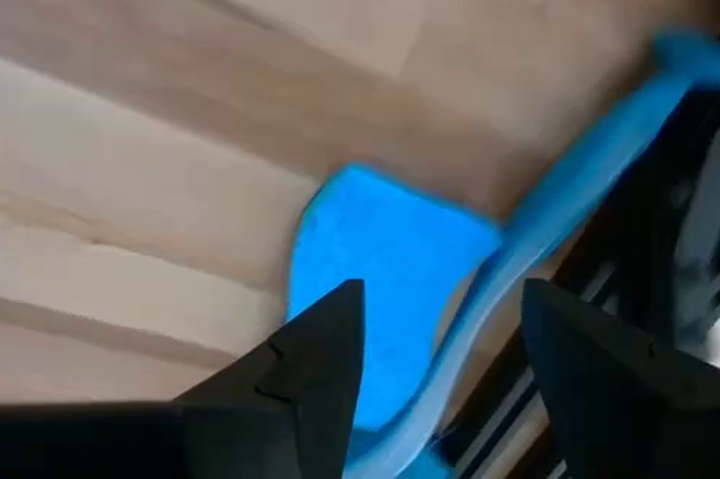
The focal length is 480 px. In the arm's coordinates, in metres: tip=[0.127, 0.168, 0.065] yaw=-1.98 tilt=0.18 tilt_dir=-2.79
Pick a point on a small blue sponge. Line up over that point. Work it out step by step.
Small blue sponge: pixel (385, 235)
Spot straight below the gripper: (404, 153)
Error right in the picture ~ -0.009 m
Error up in the picture ~ -0.024 m
Picture right, in the arm's axes = (cos(yaw), sin(yaw)) = (cos(-1.98), sin(-1.98)) = (-0.398, -0.917)
Picture up, in the arm's axes = (-sin(yaw), cos(yaw)) = (0.917, -0.398)
Move = error right * picture right + error up * picture up = -0.009 * (-0.398, -0.917) + (-0.024) * (0.917, -0.398) = (-0.018, 0.018) m
Target = tip + move = (0.127, 0.168) + (-0.018, 0.018) = (0.109, 0.186) m
Distance to move = sqrt((-0.018)**2 + 0.018**2) = 0.025 m
Lined up before the move (within 0.02 m)? 0.025 >= 0.02, so no
